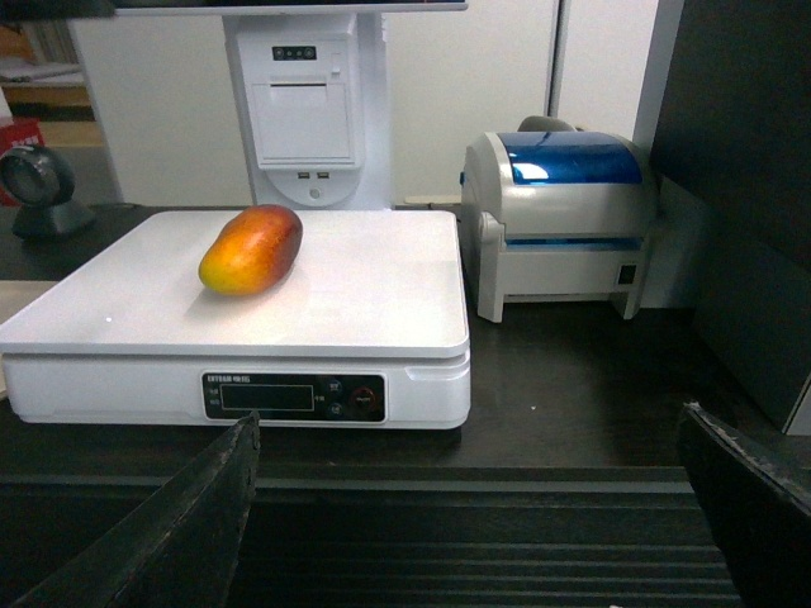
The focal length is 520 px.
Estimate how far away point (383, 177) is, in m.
0.658
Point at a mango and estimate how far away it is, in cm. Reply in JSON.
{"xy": [251, 250], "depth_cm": 39.6}
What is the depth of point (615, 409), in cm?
42.7
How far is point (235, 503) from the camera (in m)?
0.088
